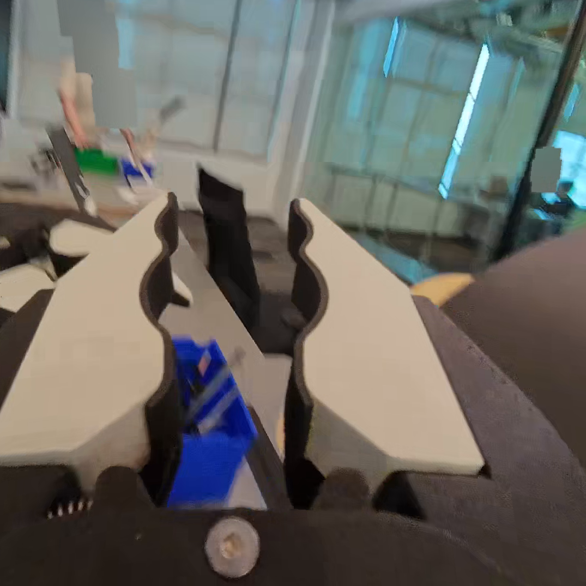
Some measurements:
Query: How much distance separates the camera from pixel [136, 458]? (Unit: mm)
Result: Approx. 71 mm.
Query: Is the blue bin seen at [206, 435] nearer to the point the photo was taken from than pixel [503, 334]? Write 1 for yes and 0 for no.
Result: 0
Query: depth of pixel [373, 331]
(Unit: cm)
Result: Approx. 8.8 cm.
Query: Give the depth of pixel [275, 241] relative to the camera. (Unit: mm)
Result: Approx. 4813 mm.
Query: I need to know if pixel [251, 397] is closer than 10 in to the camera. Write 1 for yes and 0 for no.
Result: 0
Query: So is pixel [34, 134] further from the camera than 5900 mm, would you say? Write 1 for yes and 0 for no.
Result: 0
